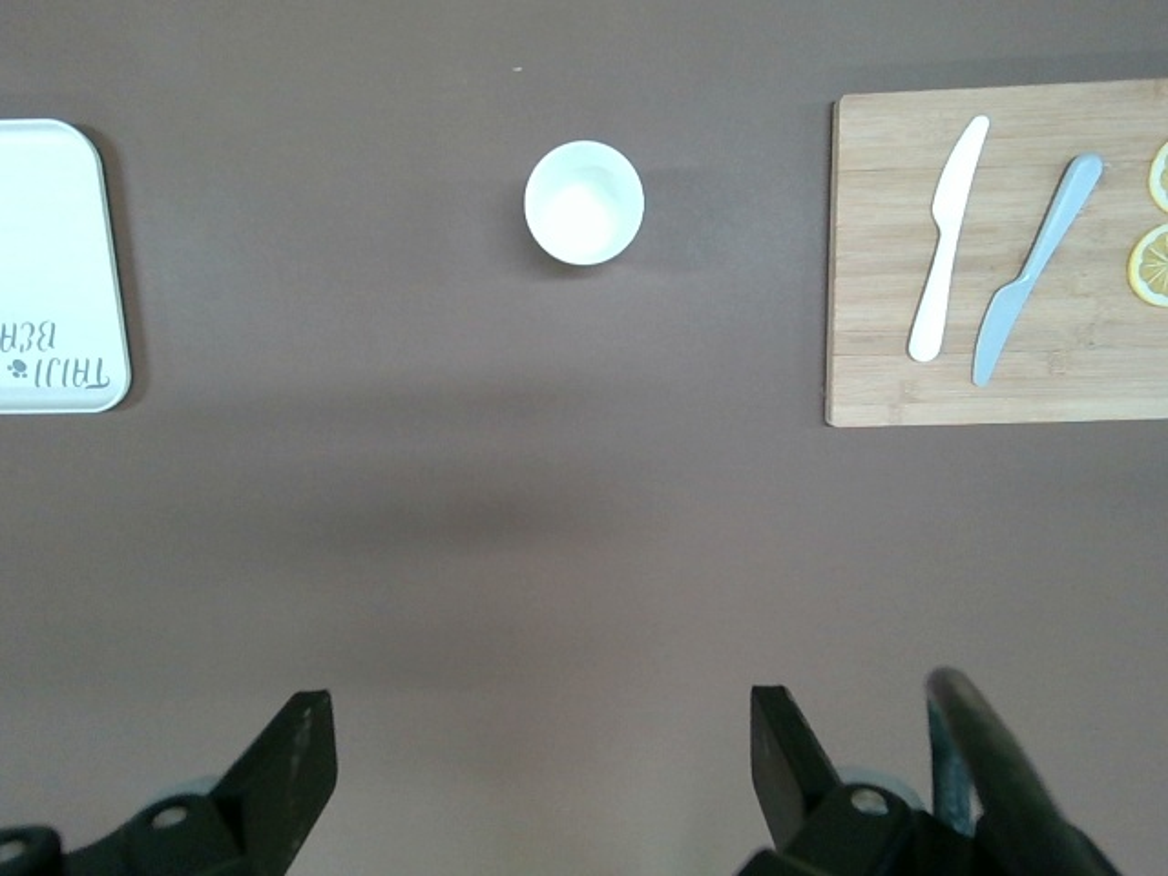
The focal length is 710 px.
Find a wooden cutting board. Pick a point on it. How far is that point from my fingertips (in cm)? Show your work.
Where the fingertips would meet: at (541, 698), depth ≈ 16.4 cm
Wooden cutting board: at (876, 274), depth ≈ 51.5 cm
Ahead = object depth − fingertip depth = 51.5 − 16.4 = 35.1 cm
Right of the fingertips ≈ 22.2 cm
Down from the fingertips ≈ -18.2 cm
Distance = √(ahead² + right² + down²) = √(35.1² + 22.2² + (-18.2)²) = 45.3 cm
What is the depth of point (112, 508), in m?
0.59
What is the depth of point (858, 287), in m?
0.52
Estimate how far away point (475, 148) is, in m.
0.52
